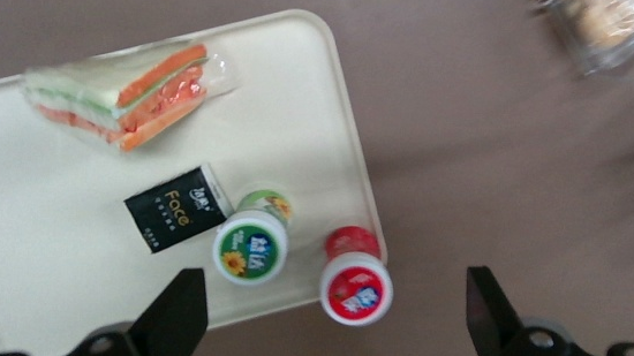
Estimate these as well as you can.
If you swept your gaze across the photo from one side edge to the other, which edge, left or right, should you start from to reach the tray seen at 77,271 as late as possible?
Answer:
right
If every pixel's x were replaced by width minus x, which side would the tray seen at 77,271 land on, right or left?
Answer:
right
